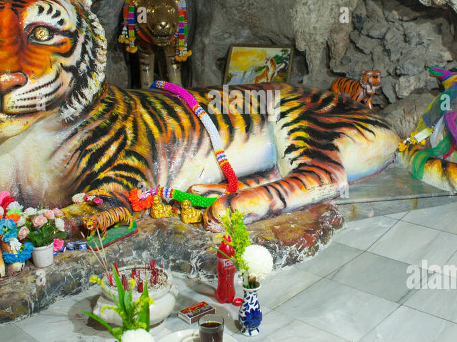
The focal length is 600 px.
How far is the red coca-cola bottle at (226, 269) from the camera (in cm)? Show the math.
Edge pixels: (226, 236), (224, 303)
Actual size ≈ 38.3 cm
Apparent size = sqrt((226 - 224)^2 + (303 - 236)^2) = 67 px
Distance from the camera = focal length * actual size / apparent size = 600 * 38.3 / 67 = 343.0 cm
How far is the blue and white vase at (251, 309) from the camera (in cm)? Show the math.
Edge pixels: (249, 288), (249, 336)
Actual size ≈ 24.5 cm
Apparent size = 336 - 288 = 48 px
Distance from the camera = focal length * actual size / apparent size = 600 * 24.5 / 48 = 306.2 cm
